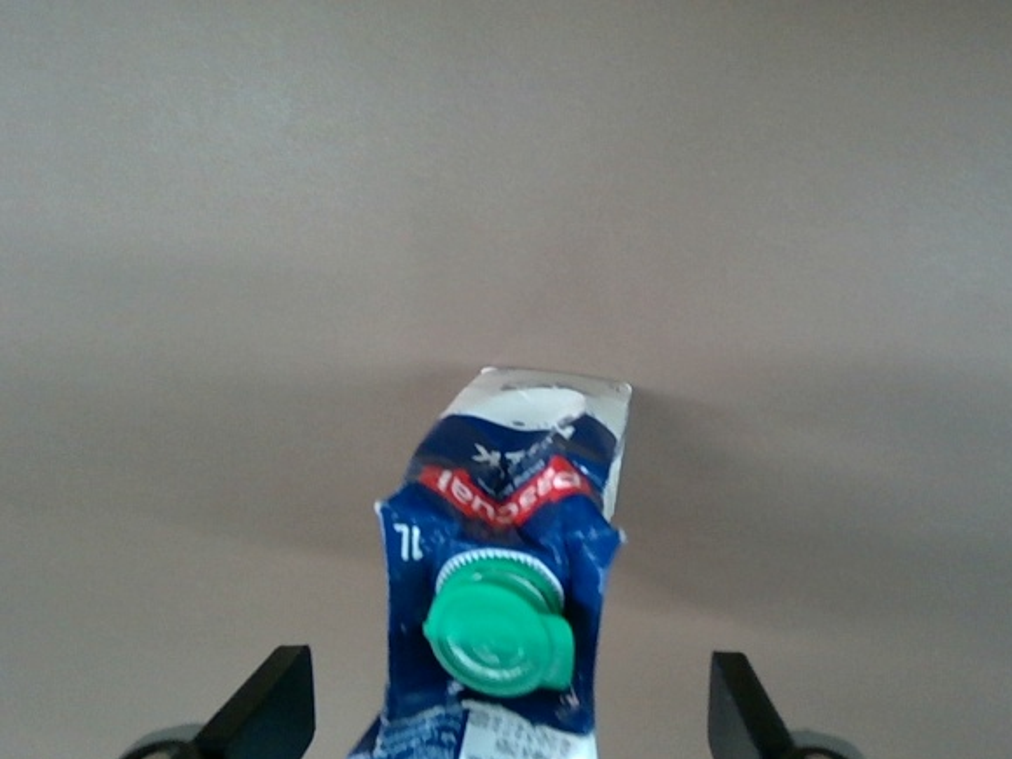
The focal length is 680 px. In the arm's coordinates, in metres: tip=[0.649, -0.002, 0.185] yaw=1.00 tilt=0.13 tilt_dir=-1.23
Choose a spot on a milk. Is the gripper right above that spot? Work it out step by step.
Milk: at (503, 576)
Where the gripper would land: (518, 667)
Offset right in the picture ≈ -0.001 m
Offset up in the picture ≈ 0.026 m
Picture right, in the arm's axes = (cos(yaw), sin(yaw)) = (cos(1.00), sin(1.00)) = (0.540, 0.841)
Picture up, in the arm's axes = (-sin(yaw), cos(yaw)) = (-0.841, 0.540)
Move = offset right · picture right + offset up · picture up = -0.001 · (0.540, 0.841) + 0.026 · (-0.841, 0.540) = (-0.022, 0.013) m
Goal = tip + move = (0.649, -0.002) + (-0.022, 0.013) = (0.627, 0.011) m
Distance to move = √((-0.022)² + 0.013²) = 0.026 m
Lined up (within 0.02 m)? 0.026 ≥ 0.02, so no
